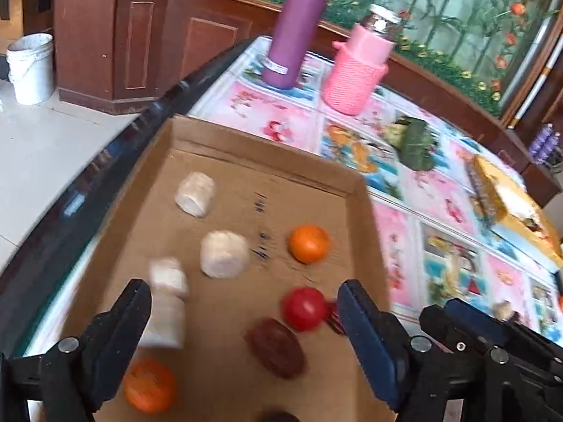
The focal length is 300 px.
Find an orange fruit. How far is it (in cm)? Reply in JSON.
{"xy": [310, 243], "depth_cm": 22.8}
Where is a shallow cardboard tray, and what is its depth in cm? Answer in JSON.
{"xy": [271, 148], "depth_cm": 28.6}
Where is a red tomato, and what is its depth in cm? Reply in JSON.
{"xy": [303, 309], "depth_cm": 18.9}
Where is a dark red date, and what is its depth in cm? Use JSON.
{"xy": [274, 348], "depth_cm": 16.7}
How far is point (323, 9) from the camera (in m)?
0.368
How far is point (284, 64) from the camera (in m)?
0.429
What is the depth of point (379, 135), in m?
0.449
